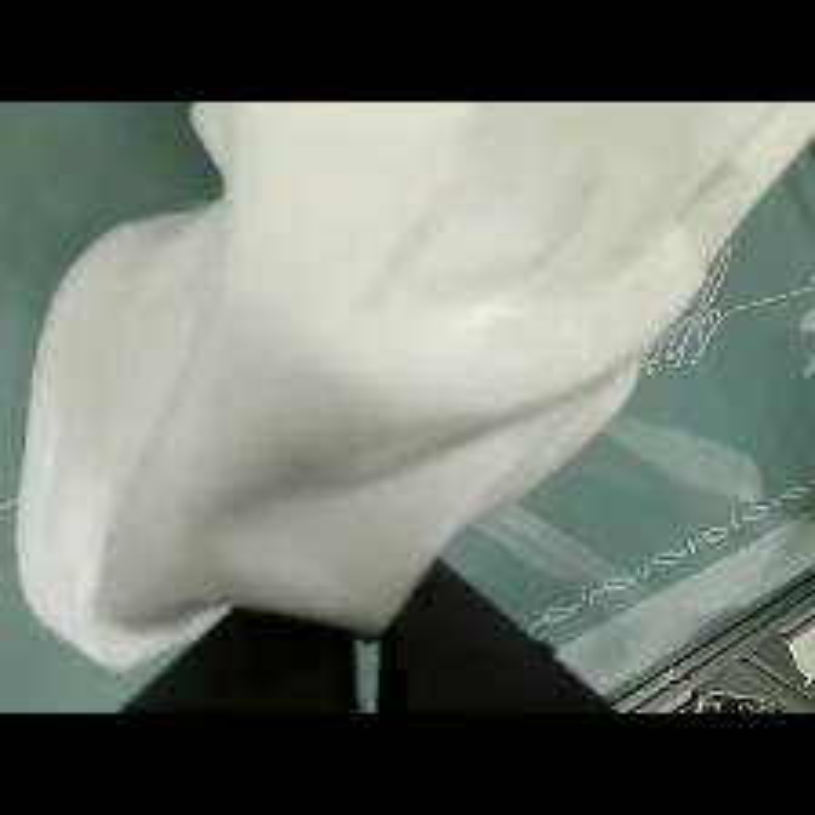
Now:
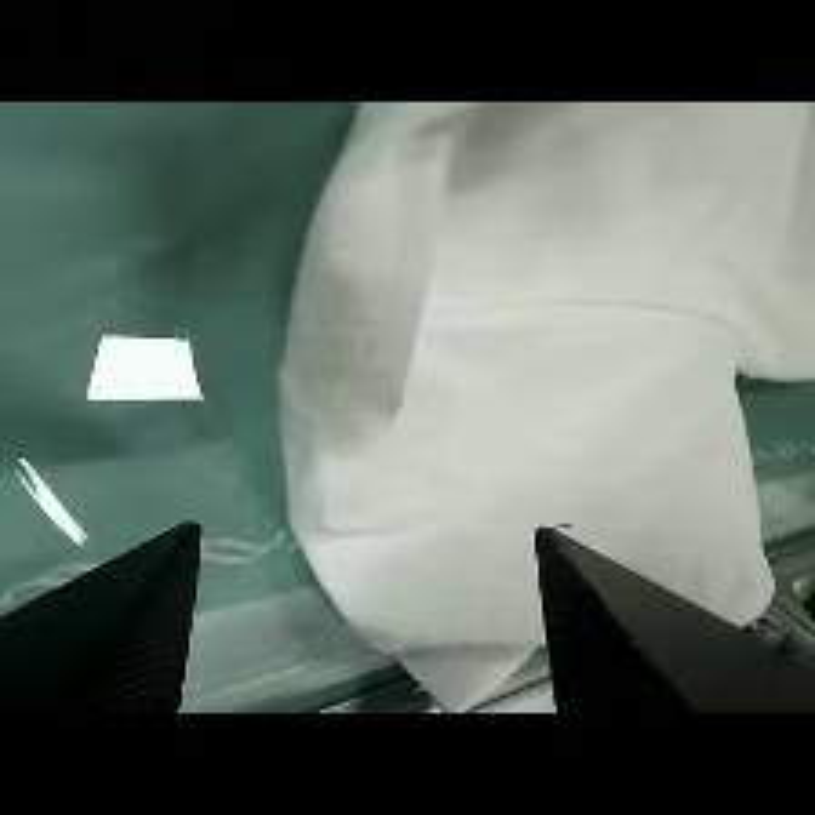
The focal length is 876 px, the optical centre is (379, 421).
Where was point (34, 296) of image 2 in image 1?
out of view
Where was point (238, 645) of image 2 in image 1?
out of view
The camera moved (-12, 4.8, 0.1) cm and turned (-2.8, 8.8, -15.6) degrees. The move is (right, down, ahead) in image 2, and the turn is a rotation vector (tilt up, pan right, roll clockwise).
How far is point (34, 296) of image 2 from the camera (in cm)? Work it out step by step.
Same point in image 1: out of view, so can't triangulate
Depth by eye ≈ 14.9 cm
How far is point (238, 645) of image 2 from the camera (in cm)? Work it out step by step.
Same point in image 1: out of view, so can't triangulate
Depth by eye ≈ 24.8 cm
